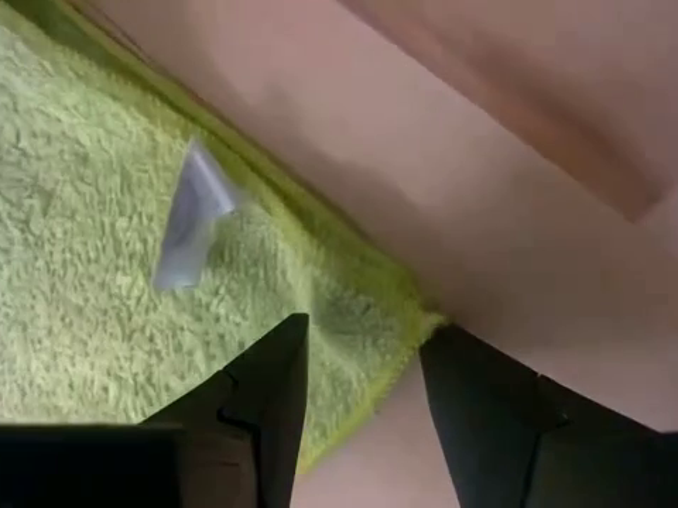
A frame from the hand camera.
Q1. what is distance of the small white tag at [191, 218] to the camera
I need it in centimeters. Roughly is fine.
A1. Roughly 11 centimetres

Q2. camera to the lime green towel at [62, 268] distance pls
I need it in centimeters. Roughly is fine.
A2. Roughly 13 centimetres

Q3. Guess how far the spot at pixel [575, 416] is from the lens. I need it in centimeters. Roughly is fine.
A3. Roughly 6 centimetres

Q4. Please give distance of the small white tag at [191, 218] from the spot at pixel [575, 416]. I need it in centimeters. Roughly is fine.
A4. Roughly 9 centimetres

